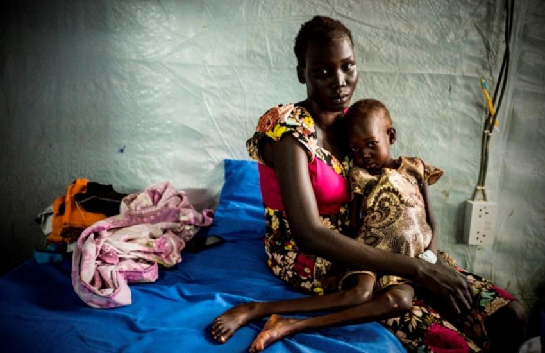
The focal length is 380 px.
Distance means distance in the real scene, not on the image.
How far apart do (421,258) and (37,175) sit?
71.5 inches

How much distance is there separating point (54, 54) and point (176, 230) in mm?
1057

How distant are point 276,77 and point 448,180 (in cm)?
95

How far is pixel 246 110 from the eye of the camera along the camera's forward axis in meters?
1.83

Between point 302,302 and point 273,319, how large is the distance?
0.10 meters

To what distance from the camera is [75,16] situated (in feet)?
5.74

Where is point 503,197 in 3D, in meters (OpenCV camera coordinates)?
(1.08, 0.10, 1.76)

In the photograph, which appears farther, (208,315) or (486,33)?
(486,33)

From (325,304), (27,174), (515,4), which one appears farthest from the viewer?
(27,174)

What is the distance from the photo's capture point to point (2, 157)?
6.15ft

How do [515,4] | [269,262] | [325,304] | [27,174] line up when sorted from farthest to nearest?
[27,174]
[515,4]
[269,262]
[325,304]

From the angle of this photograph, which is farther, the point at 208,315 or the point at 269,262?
the point at 269,262

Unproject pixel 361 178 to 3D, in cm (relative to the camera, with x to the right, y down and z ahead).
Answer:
(29, 1, 125)

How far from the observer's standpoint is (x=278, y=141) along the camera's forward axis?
111 cm

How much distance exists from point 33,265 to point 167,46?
1081mm

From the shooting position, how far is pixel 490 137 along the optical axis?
172cm

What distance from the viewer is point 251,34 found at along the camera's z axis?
5.75ft

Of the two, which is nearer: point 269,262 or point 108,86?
point 269,262

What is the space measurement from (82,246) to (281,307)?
0.69m

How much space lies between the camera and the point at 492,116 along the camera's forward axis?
5.54ft

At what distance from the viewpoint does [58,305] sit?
1.11m

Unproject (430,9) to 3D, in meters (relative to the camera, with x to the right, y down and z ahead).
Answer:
(0.70, -0.73, 1.66)

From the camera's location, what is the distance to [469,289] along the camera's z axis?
3.57 feet
